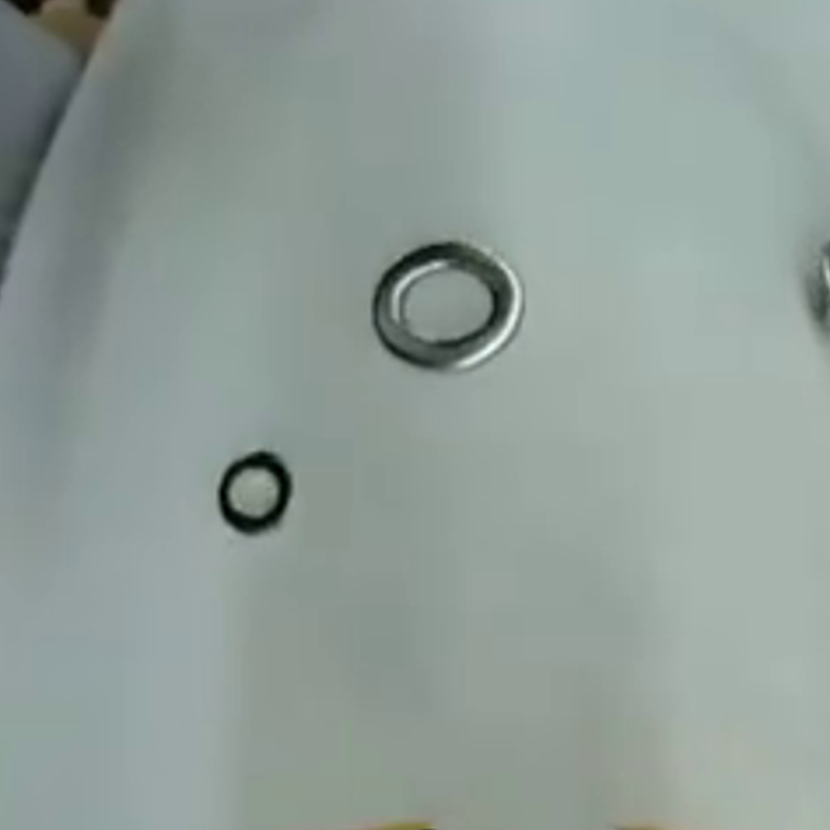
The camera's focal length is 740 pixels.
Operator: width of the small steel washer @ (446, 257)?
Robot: 35 mm
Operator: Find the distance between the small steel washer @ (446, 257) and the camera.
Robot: 174 mm
